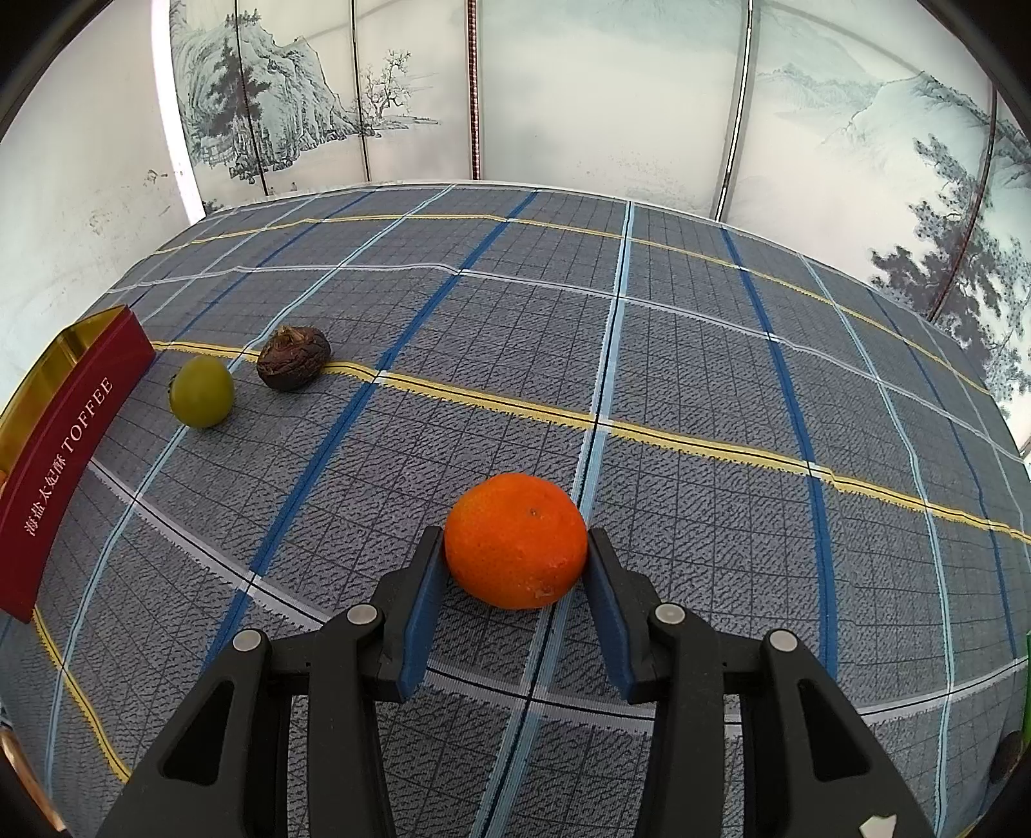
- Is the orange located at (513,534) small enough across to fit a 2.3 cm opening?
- no
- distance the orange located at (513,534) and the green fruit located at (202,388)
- 16.1 cm
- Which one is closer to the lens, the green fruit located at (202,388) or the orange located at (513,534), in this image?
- the orange
